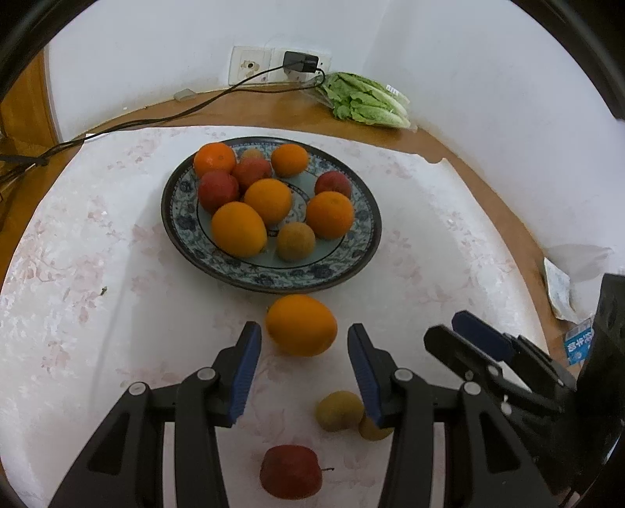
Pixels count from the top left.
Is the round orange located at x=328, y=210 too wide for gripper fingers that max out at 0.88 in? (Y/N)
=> Y
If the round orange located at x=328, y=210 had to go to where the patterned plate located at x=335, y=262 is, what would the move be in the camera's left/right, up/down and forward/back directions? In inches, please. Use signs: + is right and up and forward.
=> 0.2, -1.4, 0.2
